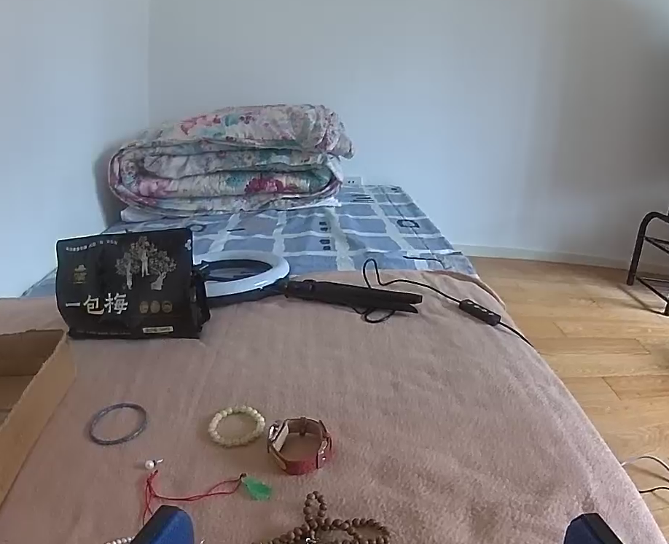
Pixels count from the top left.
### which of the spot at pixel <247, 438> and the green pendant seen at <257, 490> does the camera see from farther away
The spot at pixel <247, 438>

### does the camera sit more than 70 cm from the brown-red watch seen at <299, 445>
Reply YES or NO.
NO

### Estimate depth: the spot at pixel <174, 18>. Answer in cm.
153.2 cm

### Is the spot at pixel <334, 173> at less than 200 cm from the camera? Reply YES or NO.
YES

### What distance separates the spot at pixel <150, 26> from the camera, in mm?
1535 mm

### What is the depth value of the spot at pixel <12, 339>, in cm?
50.2 cm

